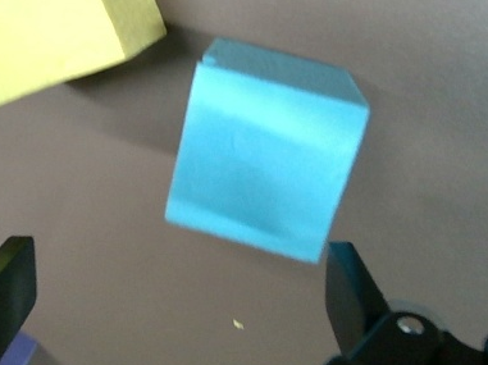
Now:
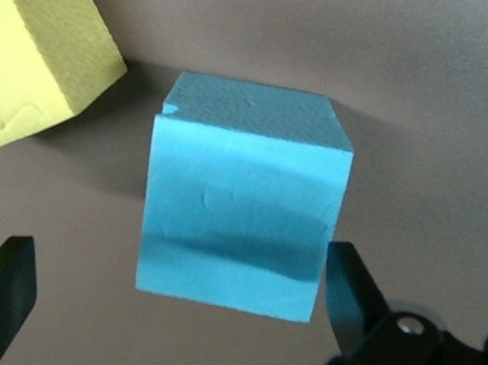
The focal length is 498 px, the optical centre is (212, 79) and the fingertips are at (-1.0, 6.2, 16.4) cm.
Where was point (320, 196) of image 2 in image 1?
[337, 146]
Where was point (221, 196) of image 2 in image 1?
[250, 140]
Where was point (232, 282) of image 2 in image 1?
[251, 220]
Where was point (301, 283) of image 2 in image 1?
[313, 225]
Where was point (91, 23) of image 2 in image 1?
out of view
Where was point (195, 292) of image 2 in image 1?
[217, 226]
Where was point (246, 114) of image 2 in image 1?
[276, 71]
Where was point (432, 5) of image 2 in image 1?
out of view
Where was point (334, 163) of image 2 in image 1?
[353, 117]
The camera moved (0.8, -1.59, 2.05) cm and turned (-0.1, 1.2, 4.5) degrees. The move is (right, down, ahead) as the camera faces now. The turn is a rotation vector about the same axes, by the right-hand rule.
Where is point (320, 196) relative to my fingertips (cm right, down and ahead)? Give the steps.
Match in image 1: (337, 146)
Lens distortion: small
Corrected for the turn = (337, 146) rotated by (0.1, -1.2, -4.5) degrees = (331, 135)
Shift in y = 135 - 196 = -61 px
Pixels from centre = 135 - 79 = 56 px
Depth = (focal length · move down - pixels from centre · move ahead) / shift = (498 · (-1.59) - 56 · 2.05) / (-61) = (-791.82 - 114.8) / (-61) = -906.62 / (-61) = 14.9 cm
Right of the camera = (x - centre x) · depth / focal length = (320 - 212) · 14.9 / 498 = 3.2 cm
Down from the camera = (y - centre y) · depth / focal length = (196 - 79) · 14.9 / 498 = 3.5 cm
Offset = (right, down, depth) - fingertips = (3.2, 3.5, 14.9) - (-1.0, 6.2, 16.4) = (4.2, -2.7, -1.5) cm
Would closing now pinch that exact spot? no
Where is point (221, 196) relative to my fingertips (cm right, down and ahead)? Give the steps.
Match in image 1: (250, 140)
Lens distortion: small
Corrected for the turn = (250, 140) rotated by (0.1, -1.2, -4.5) degrees = (244, 136)
Shift in y = 136 - 196 = -60 px
Pixels from centre = 136 - 79 = 57 px
Depth = (focal length · move down - pixels from centre · move ahead) / shift = (498 · (-1.59) - 57 · 2.05) / (-60) = (-791.82 - 116.85) / (-60) = -908.67 / (-60) = 15.1 cm
Right of the camera = (x - centre x) · depth / focal length = (221 - 212) · 15.1 / 498 = 0.3 cm
Down from the camera = (y - centre y) · depth / focal length = (196 - 79) · 15.1 / 498 = 3.5 cm
Offset = (right, down, depth) - fingertips = (0.3, 3.5, 15.1) - (-1.0, 6.2, 16.4) = (1.3, -2.7, -1.3) cm
Would closing now pinch that exact spot? no
